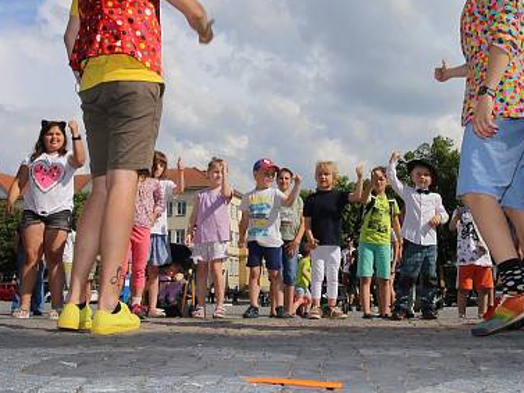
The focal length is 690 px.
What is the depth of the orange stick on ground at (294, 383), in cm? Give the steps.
Opposite edges: (246, 378), (343, 387)
Physical size: about 31.0 cm
Size in the image = sqrt((343 - 246)^2 + (387 - 378)^2) = 97 px
Depth = focal length * physical size / size in the image = 690 * 31.0 / 97 = 220.5 cm
